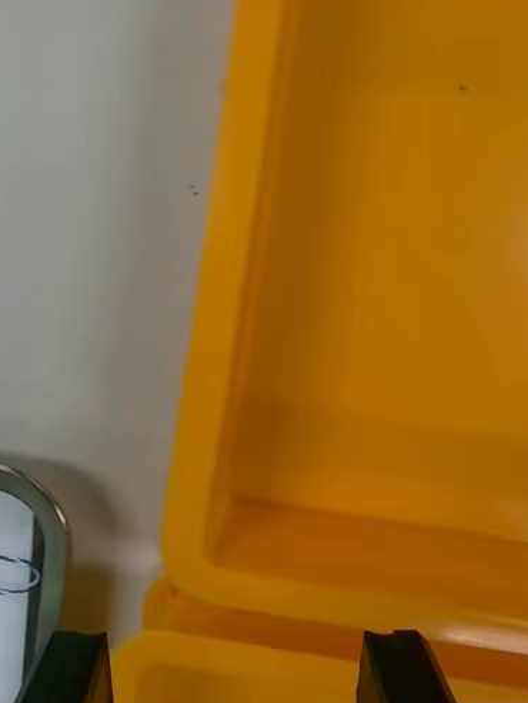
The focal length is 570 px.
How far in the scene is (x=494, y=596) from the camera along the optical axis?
225 mm

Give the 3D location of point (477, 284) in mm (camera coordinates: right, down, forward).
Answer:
(97, -30, 263)

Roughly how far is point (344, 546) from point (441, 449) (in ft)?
0.222

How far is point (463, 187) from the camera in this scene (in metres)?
0.258

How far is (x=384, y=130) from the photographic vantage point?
0.256m

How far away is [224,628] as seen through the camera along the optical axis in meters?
0.216

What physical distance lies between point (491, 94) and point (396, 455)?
167 mm

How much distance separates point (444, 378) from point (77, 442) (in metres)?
0.180

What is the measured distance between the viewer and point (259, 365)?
10.52 inches

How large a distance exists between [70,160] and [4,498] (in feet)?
0.551

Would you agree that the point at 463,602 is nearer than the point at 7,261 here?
Yes

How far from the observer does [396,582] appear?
223 mm

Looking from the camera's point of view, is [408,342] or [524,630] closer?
[524,630]

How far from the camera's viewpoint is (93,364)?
0.269 metres

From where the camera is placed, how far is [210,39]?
25.2 centimetres

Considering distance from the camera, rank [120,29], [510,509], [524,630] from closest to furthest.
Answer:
1. [524,630]
2. [120,29]
3. [510,509]

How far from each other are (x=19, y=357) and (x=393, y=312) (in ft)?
0.591

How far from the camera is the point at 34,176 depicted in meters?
0.260

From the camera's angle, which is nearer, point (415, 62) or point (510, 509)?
point (415, 62)

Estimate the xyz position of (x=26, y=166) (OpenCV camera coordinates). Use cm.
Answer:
(-11.0, -8.6, 25.9)

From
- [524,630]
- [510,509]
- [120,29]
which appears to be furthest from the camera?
[510,509]

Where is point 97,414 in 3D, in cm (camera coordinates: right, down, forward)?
(-8.2, 3.1, 27.2)

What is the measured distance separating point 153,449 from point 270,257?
10.9cm
